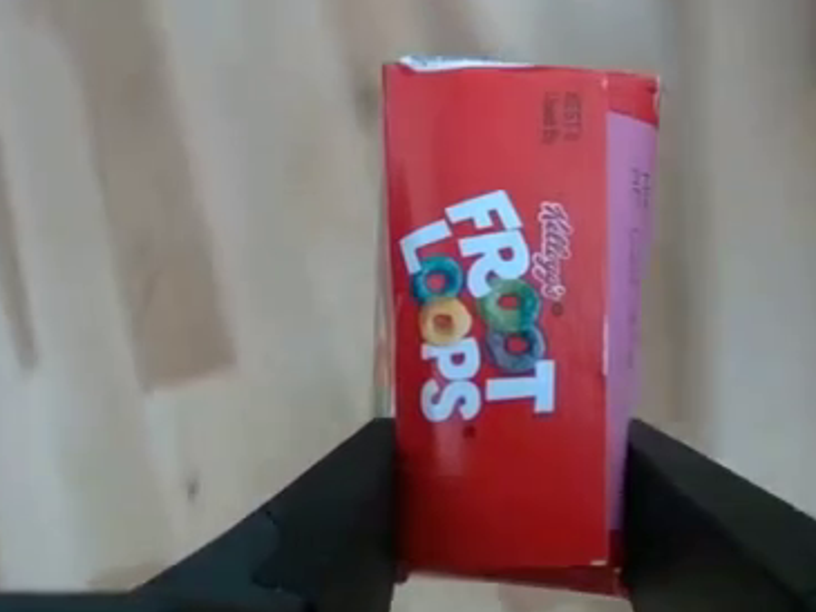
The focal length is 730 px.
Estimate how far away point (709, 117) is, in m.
0.366
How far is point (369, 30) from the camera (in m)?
0.372
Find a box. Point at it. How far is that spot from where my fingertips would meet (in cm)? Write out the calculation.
Where the fingertips would meet: pixel (505, 451), depth ≈ 10.9 cm
Box: pixel (519, 141), depth ≈ 8.8 cm
Forward = object depth - fingertip depth = 8.8 - 10.9 = -2.1 cm
Right of the fingertips ≈ 0.0 cm
Down from the fingertips ≈ -4.1 cm
Distance = √(forward² + right² + down²) = √((-2.1)² + 0.0² + (-4.1)²) = 4.6 cm
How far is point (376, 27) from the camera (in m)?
0.373
